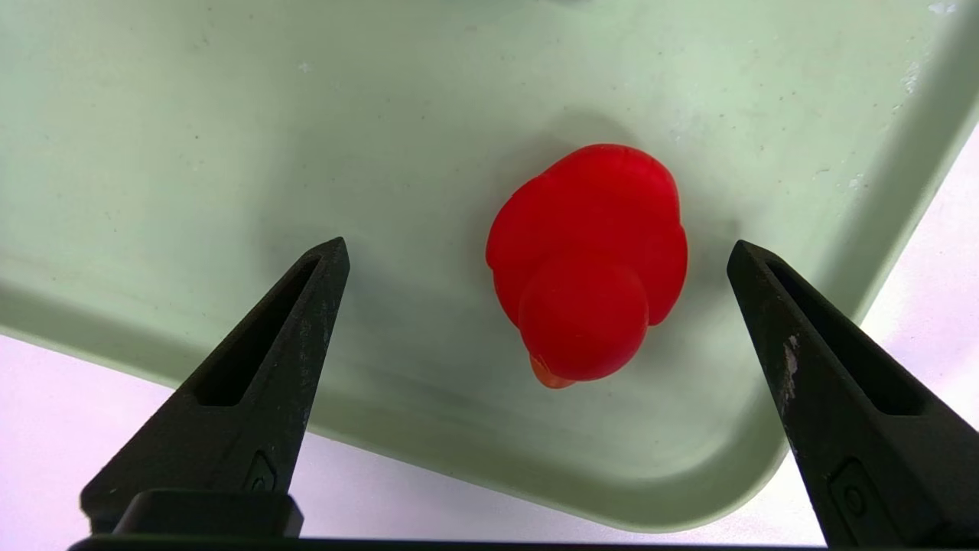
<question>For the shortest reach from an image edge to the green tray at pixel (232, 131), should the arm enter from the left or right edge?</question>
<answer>Left</answer>
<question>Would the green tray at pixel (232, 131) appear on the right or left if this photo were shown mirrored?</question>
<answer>Right</answer>
